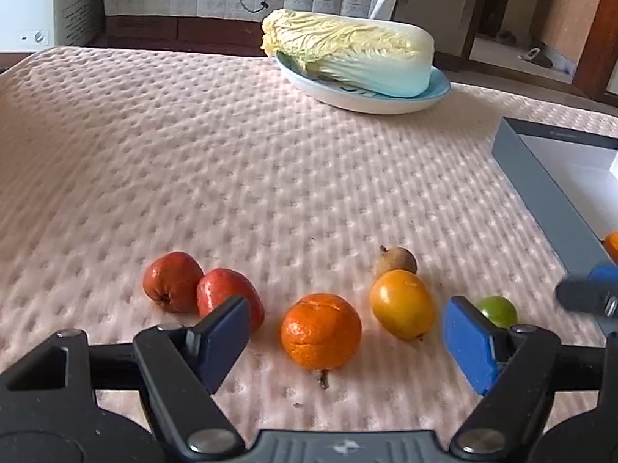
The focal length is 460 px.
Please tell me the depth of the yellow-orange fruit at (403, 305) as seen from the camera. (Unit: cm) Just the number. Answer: 23.0
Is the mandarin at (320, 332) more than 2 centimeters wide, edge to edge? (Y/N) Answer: Y
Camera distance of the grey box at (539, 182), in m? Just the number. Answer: 0.357
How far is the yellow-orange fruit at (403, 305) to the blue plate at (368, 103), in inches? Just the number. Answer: 10.4
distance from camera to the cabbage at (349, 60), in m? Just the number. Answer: 0.479
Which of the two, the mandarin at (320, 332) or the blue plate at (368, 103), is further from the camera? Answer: blue plate
